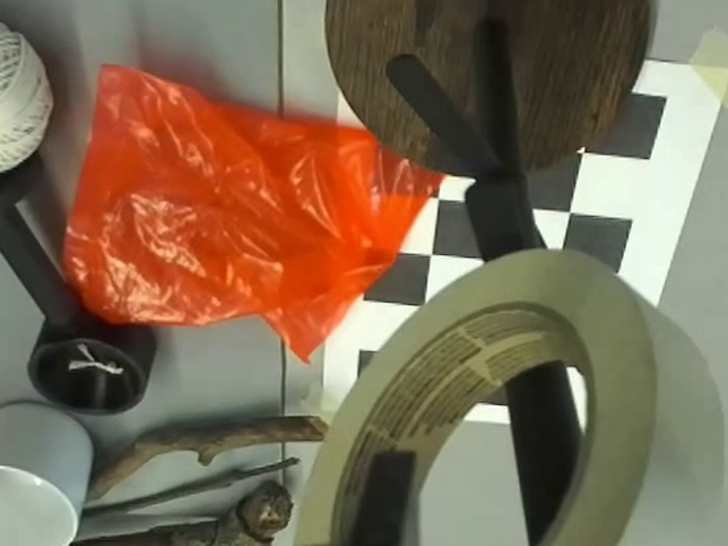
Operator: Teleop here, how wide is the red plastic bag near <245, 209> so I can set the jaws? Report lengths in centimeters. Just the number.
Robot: 18.3
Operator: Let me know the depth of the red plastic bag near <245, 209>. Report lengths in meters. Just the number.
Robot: 0.555
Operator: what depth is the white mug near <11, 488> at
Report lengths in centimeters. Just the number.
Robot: 64.3
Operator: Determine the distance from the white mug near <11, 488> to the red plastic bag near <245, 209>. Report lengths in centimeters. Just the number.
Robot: 26.3
